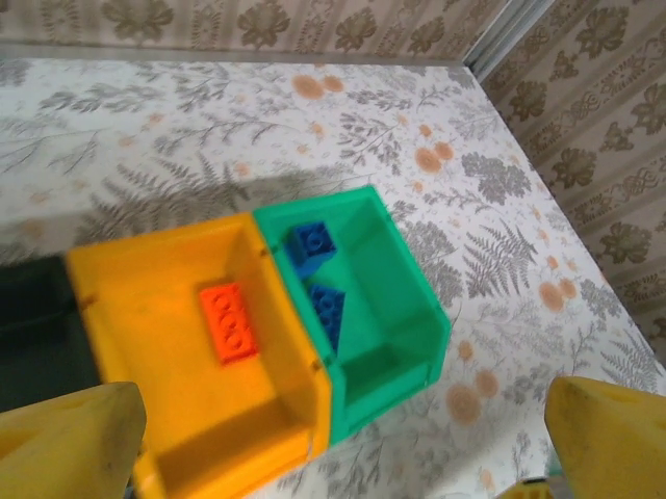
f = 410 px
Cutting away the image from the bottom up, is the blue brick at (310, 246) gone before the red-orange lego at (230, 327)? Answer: no
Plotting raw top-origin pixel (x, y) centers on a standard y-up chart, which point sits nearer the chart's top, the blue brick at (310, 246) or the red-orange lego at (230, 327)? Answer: the red-orange lego
